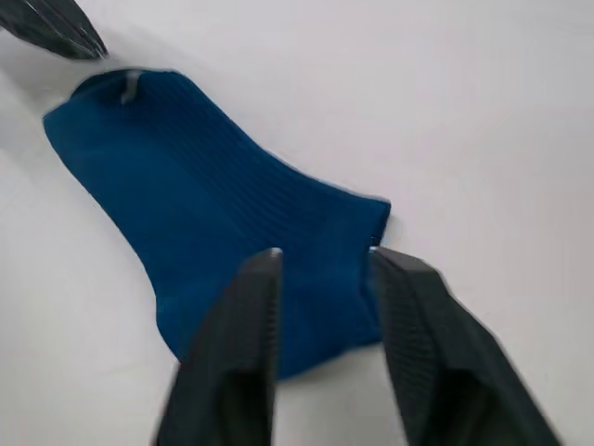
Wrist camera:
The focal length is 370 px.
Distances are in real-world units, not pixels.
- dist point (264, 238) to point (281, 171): 3.5 centimeters
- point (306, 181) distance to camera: 16.4 centimeters
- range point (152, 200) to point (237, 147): 4.6 centimeters
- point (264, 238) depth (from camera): 14.8 centimeters
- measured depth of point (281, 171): 16.6 centimeters
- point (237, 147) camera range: 17.6 centimeters
